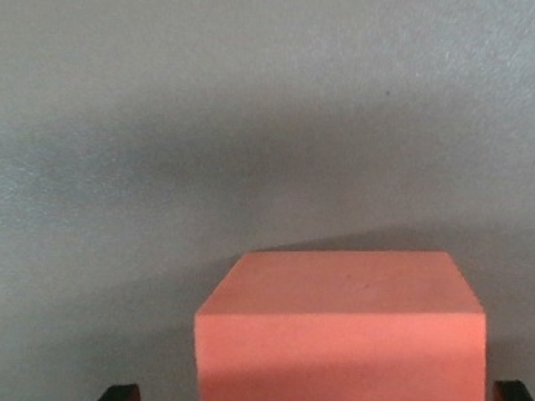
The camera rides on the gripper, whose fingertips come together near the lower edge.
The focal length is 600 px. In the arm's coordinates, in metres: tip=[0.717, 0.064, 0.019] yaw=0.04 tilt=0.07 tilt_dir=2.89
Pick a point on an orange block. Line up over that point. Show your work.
Orange block: pixel (343, 357)
Going straight down, the gripper lands at: (318, 390)
Gap right in the picture: about 0.010 m
Gap up in the picture: about 0.025 m
Picture right, in the arm's axes = (cos(yaw), sin(yaw)) = (cos(0.04), sin(0.04)) = (0.999, 0.040)
Picture up, in the arm's axes = (-sin(yaw), cos(yaw)) = (-0.040, 0.999)
Move = gap right * picture right + gap up * picture up = 0.010 * (0.999, 0.040) + 0.025 * (-0.040, 0.999) = (0.009, 0.025) m
New position = tip + move = (0.717, 0.064) + (0.009, 0.025) = (0.726, 0.089) m
Distance to move = sqrt(0.009^2 + 0.025^2) = 0.027 m
Already lined up (within 0.02 m)? 0.027 >= 0.02, so no
